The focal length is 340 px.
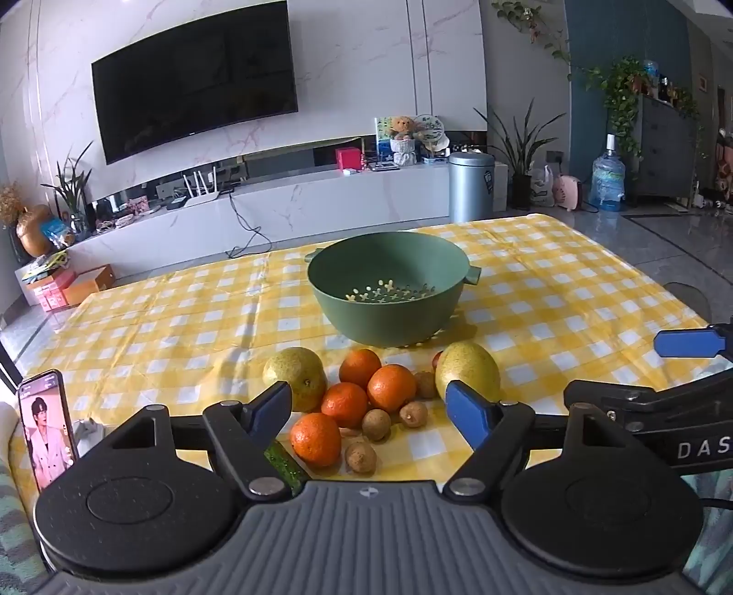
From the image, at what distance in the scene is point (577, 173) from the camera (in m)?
2.167

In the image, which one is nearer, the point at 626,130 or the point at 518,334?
the point at 518,334

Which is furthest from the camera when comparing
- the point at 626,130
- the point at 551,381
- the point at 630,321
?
the point at 626,130

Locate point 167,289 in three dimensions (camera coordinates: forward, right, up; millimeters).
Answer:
(577, -386, 32)

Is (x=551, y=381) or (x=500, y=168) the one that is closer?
(x=551, y=381)

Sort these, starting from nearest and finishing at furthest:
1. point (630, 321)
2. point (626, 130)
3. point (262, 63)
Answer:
point (630, 321), point (262, 63), point (626, 130)

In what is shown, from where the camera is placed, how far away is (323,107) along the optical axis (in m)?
1.692

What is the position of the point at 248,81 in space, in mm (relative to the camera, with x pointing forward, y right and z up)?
(1449, -635, 1192)

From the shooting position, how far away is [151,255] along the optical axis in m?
1.661

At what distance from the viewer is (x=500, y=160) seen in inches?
79.76

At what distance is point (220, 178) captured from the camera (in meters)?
1.745

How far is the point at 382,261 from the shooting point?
49.4cm

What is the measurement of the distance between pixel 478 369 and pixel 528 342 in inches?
5.49

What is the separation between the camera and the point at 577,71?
1704 millimetres

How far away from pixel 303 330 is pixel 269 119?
5.578 feet

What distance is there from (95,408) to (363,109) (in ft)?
6.329

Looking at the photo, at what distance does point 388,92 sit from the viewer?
170.7 centimetres

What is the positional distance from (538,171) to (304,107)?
1.524 m

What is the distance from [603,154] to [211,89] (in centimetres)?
264.9

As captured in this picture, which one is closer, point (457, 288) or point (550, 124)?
point (457, 288)

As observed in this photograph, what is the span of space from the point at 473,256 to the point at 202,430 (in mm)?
554

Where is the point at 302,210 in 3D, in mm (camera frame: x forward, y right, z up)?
(1743, -350, 508)

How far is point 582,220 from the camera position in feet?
6.032
